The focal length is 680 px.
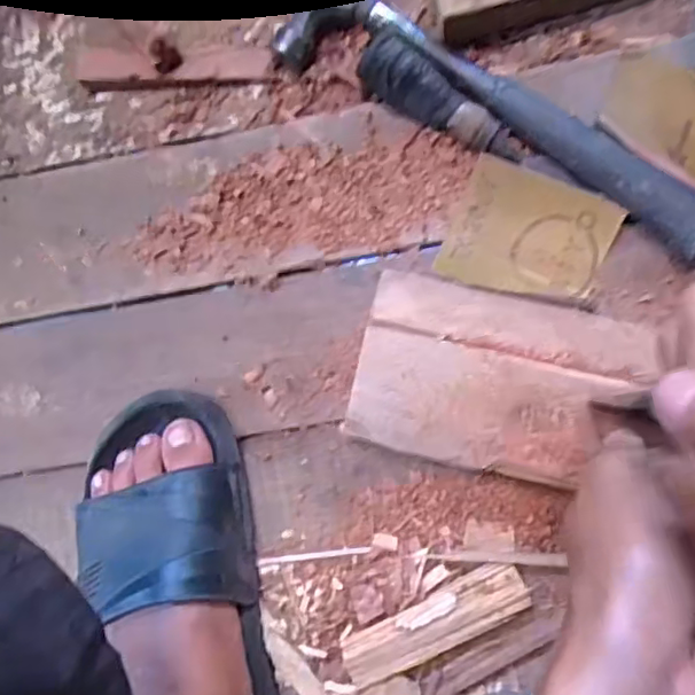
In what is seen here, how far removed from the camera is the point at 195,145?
1.562 ft

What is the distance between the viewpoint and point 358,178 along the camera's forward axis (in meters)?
0.464

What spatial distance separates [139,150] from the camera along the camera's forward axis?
1.577ft

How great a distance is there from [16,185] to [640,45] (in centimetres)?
44.7

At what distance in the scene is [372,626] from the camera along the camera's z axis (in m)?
0.450

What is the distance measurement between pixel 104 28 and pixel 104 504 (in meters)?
0.335

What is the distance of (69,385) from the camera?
1.584 ft

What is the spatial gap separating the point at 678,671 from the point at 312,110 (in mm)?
388

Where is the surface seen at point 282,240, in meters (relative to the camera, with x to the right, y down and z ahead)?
(-0.045, -0.075, 0.470)

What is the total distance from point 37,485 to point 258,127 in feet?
0.975

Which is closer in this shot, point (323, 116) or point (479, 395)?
point (479, 395)

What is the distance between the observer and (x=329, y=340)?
0.464m

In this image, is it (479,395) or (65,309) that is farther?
(65,309)

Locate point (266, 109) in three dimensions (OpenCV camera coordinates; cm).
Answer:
(-5.7, -16.7, 47.4)

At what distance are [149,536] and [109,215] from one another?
0.224 meters

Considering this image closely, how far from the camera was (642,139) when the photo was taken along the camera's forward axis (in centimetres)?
44.0

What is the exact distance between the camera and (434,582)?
0.442 m

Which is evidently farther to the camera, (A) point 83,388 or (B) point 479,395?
(A) point 83,388

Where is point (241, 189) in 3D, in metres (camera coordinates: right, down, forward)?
(-0.074, -0.109, 0.469)

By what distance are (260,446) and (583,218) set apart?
0.873 feet

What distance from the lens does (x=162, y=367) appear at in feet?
1.563
